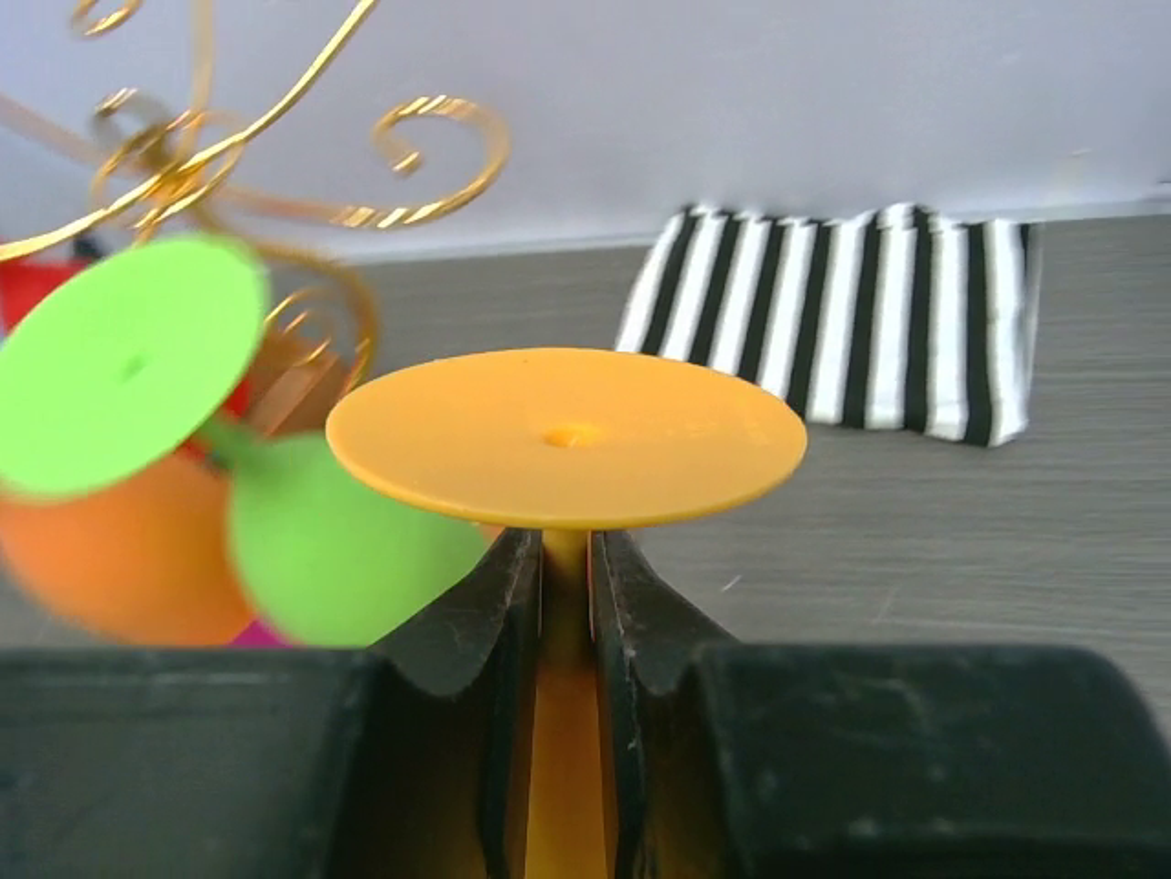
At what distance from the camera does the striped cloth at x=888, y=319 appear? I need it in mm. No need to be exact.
524

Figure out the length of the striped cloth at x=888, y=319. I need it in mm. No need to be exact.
290

